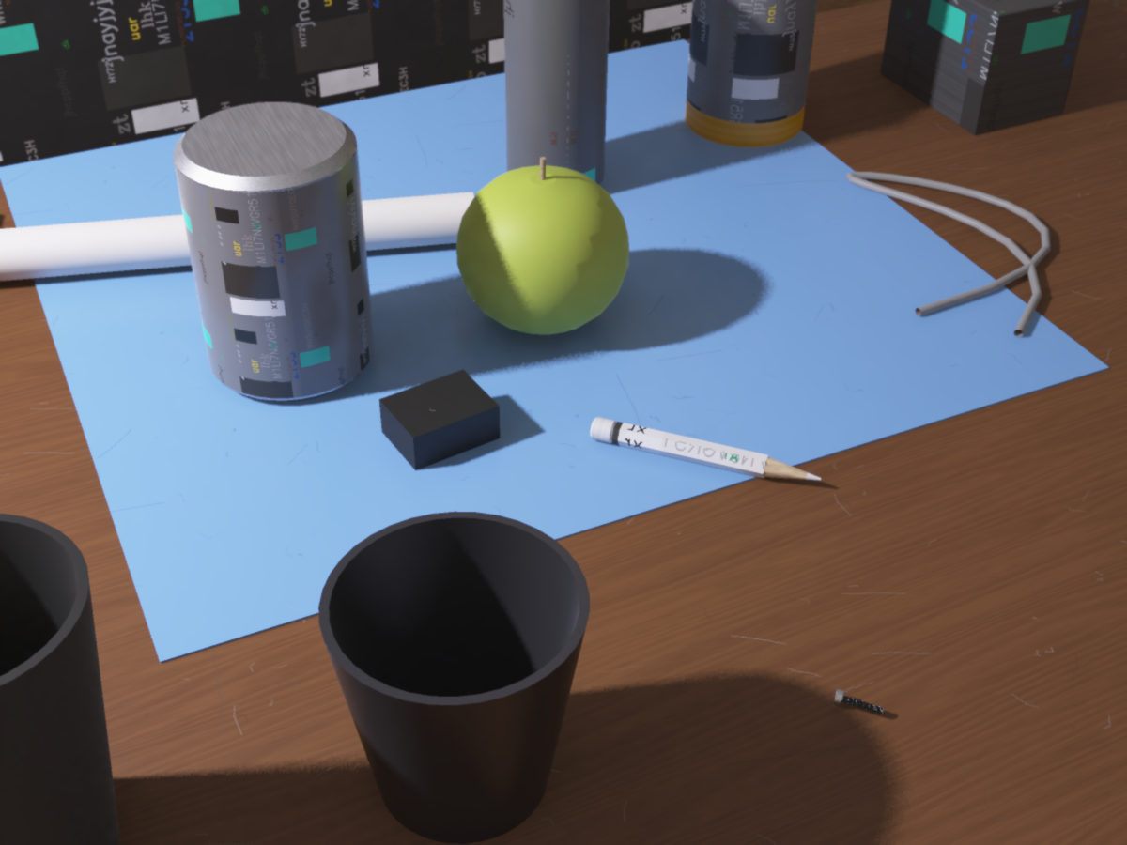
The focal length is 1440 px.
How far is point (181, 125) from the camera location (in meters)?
1.182

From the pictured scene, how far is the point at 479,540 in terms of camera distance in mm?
457

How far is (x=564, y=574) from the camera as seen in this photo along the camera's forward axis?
0.440 meters

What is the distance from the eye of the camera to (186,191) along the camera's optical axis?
0.575 m

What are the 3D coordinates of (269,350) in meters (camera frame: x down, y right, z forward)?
(-0.030, -0.124, 0.607)

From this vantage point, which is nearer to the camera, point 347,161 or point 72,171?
point 347,161

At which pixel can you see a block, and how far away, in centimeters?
(439, 419), 59.2 centimeters

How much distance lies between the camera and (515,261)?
0.624m

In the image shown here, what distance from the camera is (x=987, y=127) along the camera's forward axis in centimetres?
83.7

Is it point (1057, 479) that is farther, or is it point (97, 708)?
point (1057, 479)

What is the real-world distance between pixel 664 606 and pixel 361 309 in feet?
0.634

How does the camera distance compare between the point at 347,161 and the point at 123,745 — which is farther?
the point at 347,161

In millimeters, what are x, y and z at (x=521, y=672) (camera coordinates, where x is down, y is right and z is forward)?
(82, -14, 474)

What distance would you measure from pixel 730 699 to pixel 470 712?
0.133 metres

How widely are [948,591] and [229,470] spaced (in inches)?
11.38

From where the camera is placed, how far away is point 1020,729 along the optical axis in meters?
0.490

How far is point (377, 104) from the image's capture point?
0.860 metres

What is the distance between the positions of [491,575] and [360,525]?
11.8 centimetres
